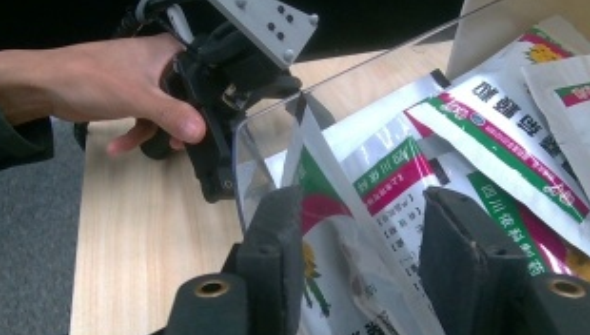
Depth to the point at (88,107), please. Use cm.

26.4 centimetres

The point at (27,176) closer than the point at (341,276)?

no

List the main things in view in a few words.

Printed packets, clear bin, hand, black gripper, table

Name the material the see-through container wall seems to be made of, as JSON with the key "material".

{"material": "clear plastic"}

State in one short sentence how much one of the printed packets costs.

I can't tell the price of a packet from this photo.

